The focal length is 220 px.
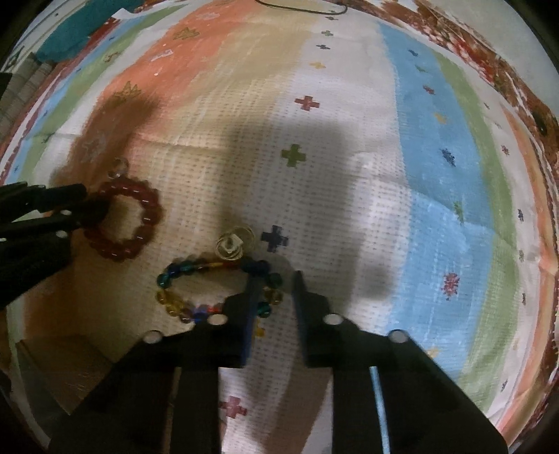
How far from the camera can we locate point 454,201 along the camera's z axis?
133 mm

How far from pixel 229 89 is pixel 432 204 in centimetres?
18.8

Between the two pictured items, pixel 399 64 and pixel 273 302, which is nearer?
pixel 273 302

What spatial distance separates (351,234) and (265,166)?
0.226 ft

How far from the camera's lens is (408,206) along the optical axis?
0.416 feet

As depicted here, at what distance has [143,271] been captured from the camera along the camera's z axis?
0.382ft

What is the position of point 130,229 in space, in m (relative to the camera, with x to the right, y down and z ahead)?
(-0.102, 0.001, 0.123)

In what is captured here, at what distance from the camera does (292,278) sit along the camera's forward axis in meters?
0.117

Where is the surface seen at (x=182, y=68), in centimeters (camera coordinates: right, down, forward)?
(-10.0, -16.6, 16.0)

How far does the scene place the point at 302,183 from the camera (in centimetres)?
13.2

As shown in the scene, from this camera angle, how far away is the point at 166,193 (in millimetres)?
129

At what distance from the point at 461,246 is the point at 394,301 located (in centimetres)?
8.1

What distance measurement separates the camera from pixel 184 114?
14.5cm

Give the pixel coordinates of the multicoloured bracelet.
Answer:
(182,300)

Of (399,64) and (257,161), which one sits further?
(399,64)

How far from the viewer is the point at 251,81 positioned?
155mm

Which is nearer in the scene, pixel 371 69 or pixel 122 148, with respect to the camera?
pixel 122 148

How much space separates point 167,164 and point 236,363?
133mm
